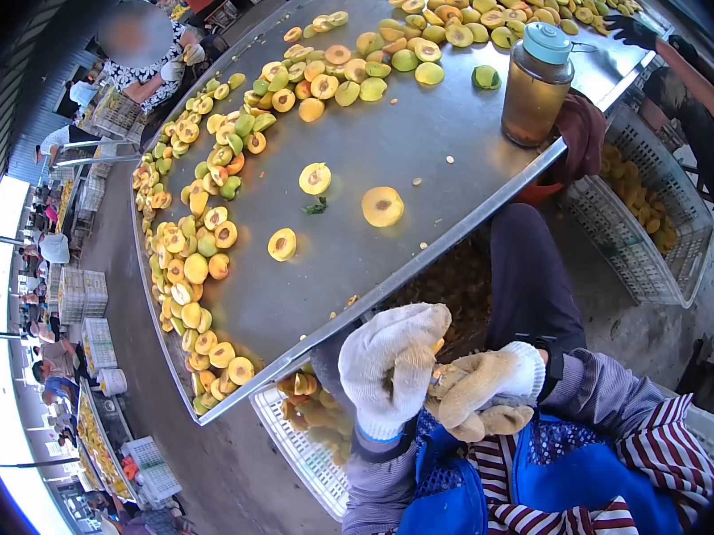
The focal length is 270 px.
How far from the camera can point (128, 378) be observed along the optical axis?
63.24 inches

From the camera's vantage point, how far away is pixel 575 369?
203 millimetres

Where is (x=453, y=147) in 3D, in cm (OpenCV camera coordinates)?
(18.1, -22.6, 45.5)

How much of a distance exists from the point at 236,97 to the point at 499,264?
930mm

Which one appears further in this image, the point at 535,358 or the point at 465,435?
the point at 535,358

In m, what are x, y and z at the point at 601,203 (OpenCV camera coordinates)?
(0.653, -0.172, 0.495)

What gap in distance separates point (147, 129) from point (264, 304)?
1090 mm

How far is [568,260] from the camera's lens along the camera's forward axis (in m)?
0.692

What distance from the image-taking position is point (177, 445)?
4.305 ft

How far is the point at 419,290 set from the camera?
0.753 m

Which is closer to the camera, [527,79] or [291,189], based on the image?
[527,79]

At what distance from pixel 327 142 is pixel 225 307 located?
1.542 ft

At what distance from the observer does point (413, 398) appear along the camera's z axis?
175 mm

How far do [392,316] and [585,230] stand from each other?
865 mm

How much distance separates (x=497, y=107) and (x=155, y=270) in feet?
3.208

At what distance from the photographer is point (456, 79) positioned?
1.529ft

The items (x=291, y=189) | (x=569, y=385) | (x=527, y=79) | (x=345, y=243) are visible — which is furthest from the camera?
(x=291, y=189)

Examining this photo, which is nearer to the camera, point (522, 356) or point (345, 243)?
point (522, 356)

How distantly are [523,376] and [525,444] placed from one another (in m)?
0.074

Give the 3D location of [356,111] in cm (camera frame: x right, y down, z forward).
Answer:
(-0.3, -34.8, 54.1)

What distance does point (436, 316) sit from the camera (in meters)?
0.181

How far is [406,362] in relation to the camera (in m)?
0.160

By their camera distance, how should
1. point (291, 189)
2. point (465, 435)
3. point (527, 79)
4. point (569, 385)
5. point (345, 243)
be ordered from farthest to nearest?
1. point (291, 189)
2. point (345, 243)
3. point (527, 79)
4. point (569, 385)
5. point (465, 435)
